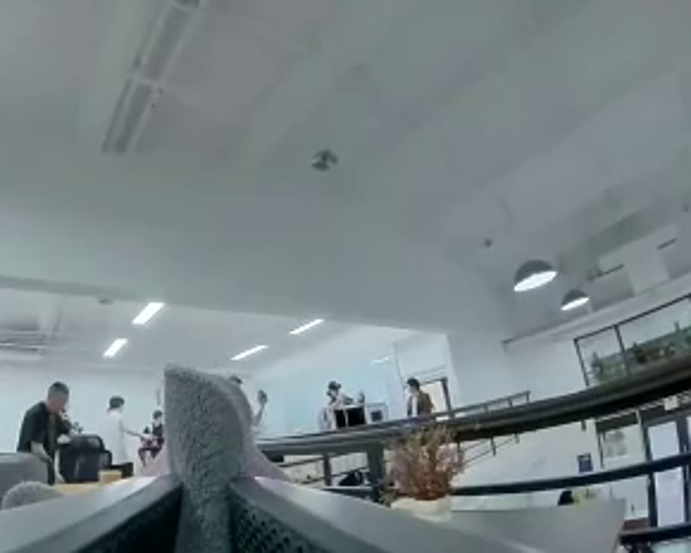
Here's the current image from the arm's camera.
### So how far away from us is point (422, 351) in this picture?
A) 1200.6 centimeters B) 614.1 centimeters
B)

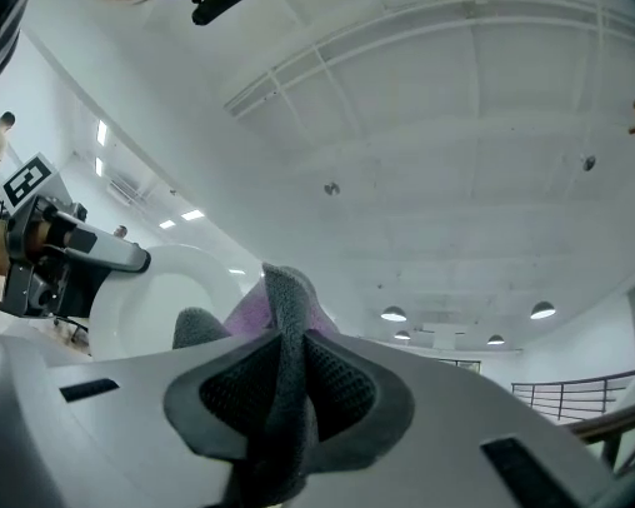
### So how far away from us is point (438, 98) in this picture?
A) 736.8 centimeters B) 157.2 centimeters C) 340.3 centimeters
B)

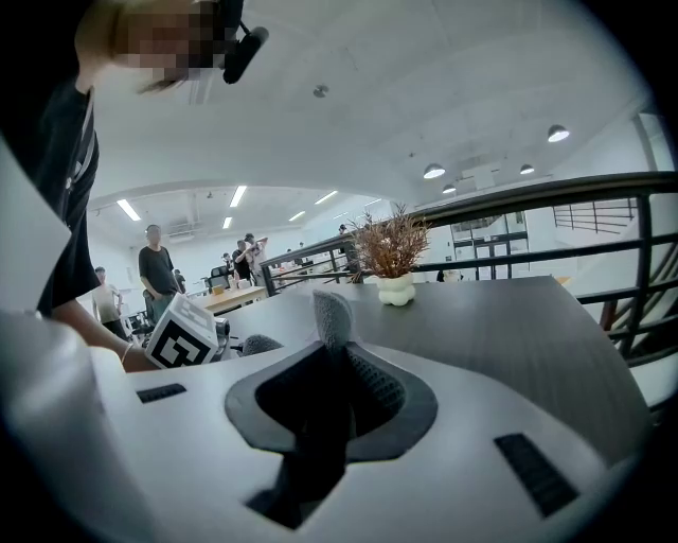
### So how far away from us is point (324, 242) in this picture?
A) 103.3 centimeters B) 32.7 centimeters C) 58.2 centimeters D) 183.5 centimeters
A)

